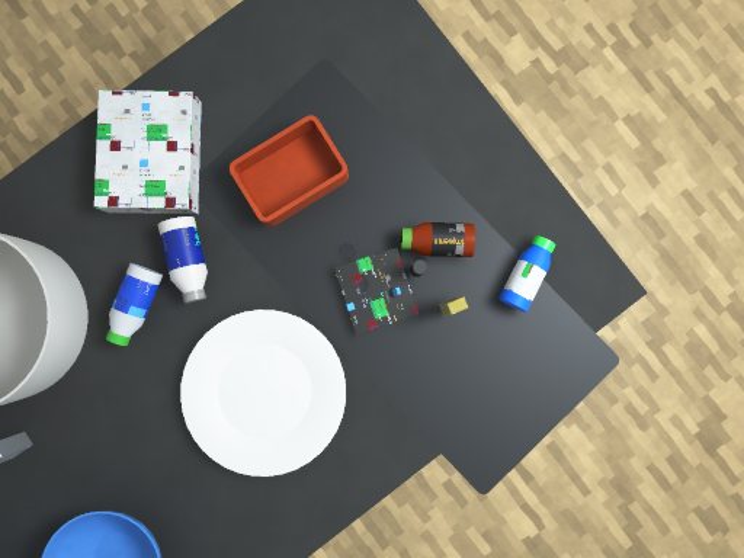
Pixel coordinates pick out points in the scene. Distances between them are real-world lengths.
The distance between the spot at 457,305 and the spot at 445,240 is 10.1 centimeters.
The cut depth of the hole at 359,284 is 0.6 centimeters.
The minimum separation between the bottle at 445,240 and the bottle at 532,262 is 6.0 centimeters.
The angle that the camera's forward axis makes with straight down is 3 degrees.
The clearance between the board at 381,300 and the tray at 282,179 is 9.8 centimeters.
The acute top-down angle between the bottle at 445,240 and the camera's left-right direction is 2 degrees.
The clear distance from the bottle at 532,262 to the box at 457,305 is 5.6 centimeters.
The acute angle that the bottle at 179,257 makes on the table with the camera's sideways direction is 76 degrees.
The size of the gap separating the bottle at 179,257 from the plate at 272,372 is 3.9 centimeters.
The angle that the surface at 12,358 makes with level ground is 0 degrees.
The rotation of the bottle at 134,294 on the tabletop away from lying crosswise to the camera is 69 degrees.
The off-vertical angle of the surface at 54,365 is 2 degrees.
